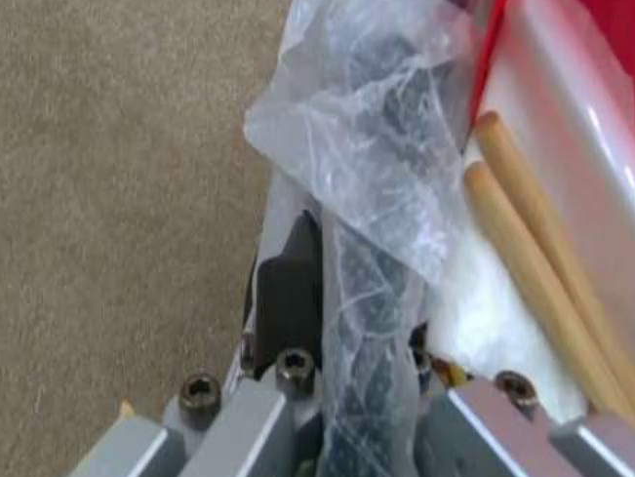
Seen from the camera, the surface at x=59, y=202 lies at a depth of 36.9 cm.
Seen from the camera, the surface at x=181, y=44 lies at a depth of 46.0 cm.
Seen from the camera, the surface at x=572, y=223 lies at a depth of 18.6 cm.
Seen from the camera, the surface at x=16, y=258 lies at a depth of 34.3 cm.
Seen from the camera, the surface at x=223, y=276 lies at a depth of 41.1 cm.
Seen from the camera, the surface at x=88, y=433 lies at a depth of 33.2 cm.
